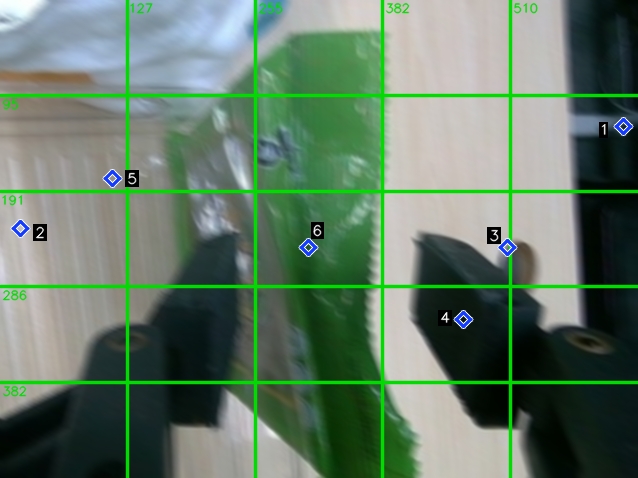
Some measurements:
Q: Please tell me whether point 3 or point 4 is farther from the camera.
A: Point 3, it's more distant.
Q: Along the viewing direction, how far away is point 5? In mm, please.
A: Maybe 207 millimeters.
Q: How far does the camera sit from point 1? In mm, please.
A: 1364 millimeters, roughly.
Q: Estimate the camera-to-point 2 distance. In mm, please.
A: It's roughly 188 millimeters from the lens.
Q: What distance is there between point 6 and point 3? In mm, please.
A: Around 298 millimeters, point to point.
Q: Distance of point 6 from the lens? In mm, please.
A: Its depth is about 101 millimeters.
